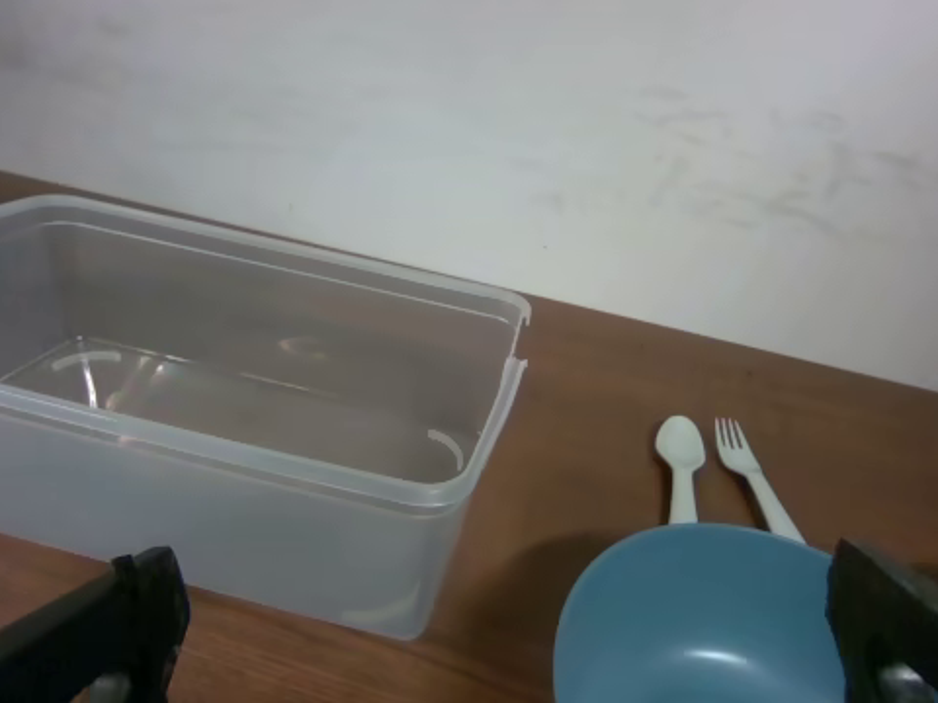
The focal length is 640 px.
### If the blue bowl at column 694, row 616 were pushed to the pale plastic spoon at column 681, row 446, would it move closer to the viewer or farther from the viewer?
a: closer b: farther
b

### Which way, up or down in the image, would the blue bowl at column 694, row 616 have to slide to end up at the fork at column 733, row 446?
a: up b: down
a

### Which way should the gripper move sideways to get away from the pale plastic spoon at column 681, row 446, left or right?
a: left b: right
a

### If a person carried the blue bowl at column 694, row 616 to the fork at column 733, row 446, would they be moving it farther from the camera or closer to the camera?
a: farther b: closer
a

